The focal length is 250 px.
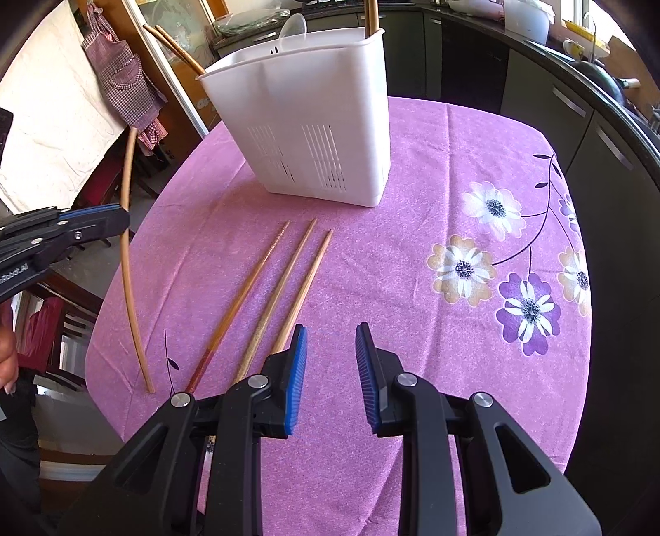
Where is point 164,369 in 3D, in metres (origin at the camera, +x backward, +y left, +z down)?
(-0.206, 0.166, 0.099)

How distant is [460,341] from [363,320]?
7.8 centimetres

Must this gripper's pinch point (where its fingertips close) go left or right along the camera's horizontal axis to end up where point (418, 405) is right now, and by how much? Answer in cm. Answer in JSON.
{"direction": "right", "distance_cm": 2.6}

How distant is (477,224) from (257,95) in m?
0.217

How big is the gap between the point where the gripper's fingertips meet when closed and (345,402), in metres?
0.070

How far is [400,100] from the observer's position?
0.321 m

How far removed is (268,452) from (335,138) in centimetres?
24.5

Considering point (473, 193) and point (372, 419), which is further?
point (473, 193)

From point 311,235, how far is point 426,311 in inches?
4.86

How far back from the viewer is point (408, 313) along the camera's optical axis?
7.35 inches

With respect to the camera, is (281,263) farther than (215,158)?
No

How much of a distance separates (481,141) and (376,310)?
0.860ft

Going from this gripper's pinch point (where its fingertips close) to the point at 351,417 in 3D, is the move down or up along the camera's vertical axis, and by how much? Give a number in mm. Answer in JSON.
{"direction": "down", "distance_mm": 68}

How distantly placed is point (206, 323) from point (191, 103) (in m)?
1.220

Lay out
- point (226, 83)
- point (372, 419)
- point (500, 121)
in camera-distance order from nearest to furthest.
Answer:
point (372, 419)
point (226, 83)
point (500, 121)

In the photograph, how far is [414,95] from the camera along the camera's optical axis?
1.388 metres

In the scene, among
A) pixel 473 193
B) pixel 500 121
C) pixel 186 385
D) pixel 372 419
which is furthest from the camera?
pixel 500 121

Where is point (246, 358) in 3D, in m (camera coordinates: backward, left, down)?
(-0.194, 0.067, 0.072)

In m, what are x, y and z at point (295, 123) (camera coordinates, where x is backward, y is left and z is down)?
(-0.166, 0.024, -0.111)

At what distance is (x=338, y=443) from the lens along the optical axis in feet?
0.505

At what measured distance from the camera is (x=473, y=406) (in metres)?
0.062

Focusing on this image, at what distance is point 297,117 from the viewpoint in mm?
159

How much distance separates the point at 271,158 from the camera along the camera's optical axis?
8.45 inches

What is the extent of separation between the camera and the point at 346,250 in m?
0.222

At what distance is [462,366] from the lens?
0.159m

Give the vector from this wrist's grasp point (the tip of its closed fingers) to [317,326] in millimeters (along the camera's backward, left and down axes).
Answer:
(-68, 10, 6)

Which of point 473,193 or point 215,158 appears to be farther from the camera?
point 215,158
